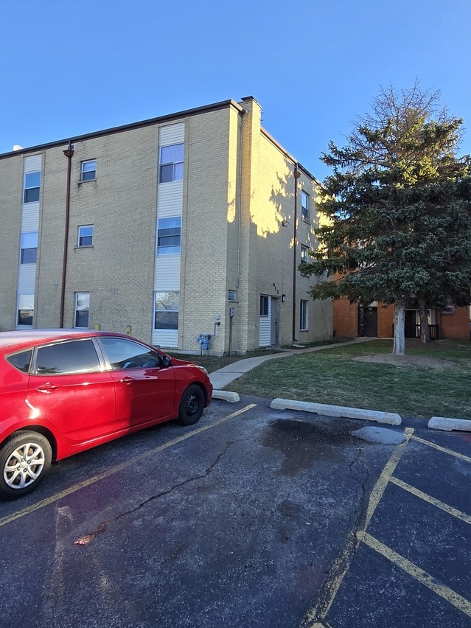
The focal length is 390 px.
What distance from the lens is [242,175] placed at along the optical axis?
1586 cm

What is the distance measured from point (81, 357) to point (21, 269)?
60.4 feet

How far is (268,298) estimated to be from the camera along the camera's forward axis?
59.1 feet

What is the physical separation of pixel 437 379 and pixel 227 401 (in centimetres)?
574

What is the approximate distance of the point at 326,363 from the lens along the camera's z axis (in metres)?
12.6

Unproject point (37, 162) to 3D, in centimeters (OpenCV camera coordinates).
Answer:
(-991, -768, 2024)

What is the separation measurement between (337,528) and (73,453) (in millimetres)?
2813

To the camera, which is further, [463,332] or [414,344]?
[463,332]

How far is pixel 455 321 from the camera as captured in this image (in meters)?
28.6

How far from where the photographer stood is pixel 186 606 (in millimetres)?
2509

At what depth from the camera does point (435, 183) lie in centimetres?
1330

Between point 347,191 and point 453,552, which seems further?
point 347,191

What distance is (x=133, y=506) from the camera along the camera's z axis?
377 centimetres

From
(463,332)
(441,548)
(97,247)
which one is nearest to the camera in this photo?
(441,548)

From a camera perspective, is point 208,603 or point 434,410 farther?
point 434,410

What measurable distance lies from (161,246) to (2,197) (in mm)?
10850

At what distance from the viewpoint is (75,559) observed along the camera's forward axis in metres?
3.01

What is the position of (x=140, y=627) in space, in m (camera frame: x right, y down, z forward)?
(-0.53, 1.78, 2.37)

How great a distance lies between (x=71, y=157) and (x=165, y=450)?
18.0 m

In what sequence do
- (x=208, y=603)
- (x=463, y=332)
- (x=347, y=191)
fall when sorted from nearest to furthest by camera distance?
(x=208, y=603), (x=347, y=191), (x=463, y=332)

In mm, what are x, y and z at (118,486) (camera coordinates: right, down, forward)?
(-1177, 1746, 4177)

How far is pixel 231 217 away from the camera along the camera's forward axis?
15.1 metres

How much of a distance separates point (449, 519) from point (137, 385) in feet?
12.0
